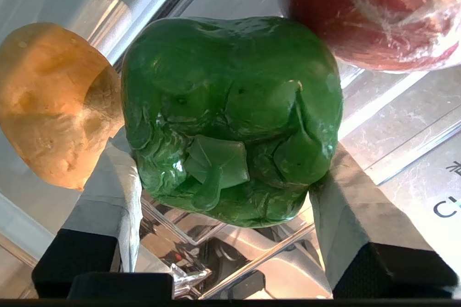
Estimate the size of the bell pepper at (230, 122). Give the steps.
Real size ≈ 6.4 cm
Edges: (125, 124), (341, 121)
Apparent size = √((341 - 125)² + (124 - 121)²) = 216 px
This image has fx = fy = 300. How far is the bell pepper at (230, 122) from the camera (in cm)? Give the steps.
Depth = focal length · real size / apparent size = 300 · 6.4 / 216 = 8.9 cm
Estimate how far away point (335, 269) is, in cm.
8.2
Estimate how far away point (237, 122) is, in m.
0.083
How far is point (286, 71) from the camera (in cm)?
7.8
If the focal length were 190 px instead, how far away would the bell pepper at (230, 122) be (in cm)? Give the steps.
Depth = focal length · real size / apparent size = 190 · 6.4 / 216 = 5.6 cm
